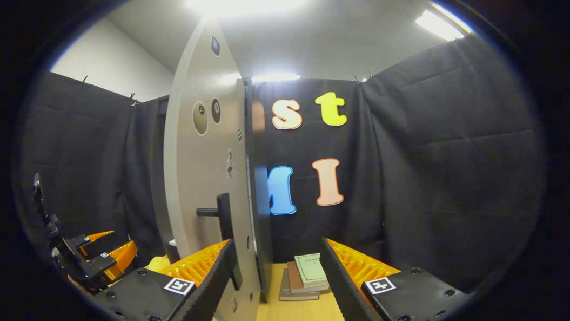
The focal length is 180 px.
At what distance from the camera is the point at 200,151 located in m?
0.183

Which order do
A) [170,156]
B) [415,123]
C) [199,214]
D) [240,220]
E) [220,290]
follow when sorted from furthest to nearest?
[415,123] → [240,220] → [199,214] → [170,156] → [220,290]

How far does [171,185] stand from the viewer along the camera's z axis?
125 millimetres

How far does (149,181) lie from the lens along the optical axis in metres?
0.721

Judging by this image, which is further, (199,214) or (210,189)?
(210,189)

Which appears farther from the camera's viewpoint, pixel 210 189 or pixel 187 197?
pixel 210 189

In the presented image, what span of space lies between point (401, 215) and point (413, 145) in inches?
14.92

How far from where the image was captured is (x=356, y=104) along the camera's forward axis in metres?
1.009

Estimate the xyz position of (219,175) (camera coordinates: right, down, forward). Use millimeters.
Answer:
(-97, 24, 240)

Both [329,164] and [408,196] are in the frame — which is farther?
[329,164]

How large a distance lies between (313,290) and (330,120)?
98.7 centimetres

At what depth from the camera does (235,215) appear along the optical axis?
30.5cm

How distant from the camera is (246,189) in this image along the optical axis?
435 millimetres

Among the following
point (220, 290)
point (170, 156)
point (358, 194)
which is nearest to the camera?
point (220, 290)

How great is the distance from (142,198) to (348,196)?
46.11 inches

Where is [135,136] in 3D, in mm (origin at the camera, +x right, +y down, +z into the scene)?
(-906, -188, 746)

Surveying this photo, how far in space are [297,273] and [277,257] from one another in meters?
0.236

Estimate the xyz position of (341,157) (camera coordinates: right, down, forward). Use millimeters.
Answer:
(316, -19, 928)

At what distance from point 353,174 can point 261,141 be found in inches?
22.44

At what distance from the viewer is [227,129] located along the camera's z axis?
29.6cm

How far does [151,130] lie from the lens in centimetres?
76.2

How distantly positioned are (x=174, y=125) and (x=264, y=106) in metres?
0.910

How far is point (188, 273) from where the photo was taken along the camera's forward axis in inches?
2.97
